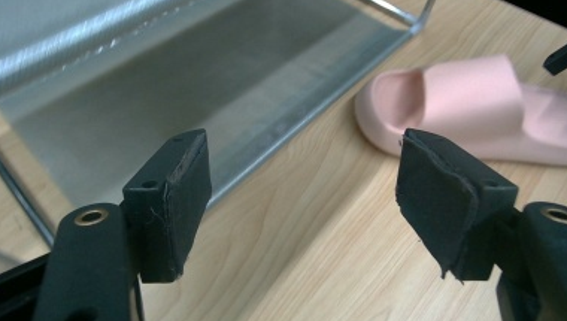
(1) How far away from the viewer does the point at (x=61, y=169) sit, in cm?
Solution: It's 29.7 centimeters away.
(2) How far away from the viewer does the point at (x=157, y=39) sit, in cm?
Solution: It's 40.1 centimeters away.
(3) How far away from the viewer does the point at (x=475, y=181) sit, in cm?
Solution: It's 7.5 centimeters away.
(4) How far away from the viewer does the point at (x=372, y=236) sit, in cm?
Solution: It's 27.7 centimeters away.
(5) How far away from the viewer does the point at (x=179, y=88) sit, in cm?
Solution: It's 35.9 centimeters away.
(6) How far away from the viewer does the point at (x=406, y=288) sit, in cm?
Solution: It's 25.5 centimeters away.
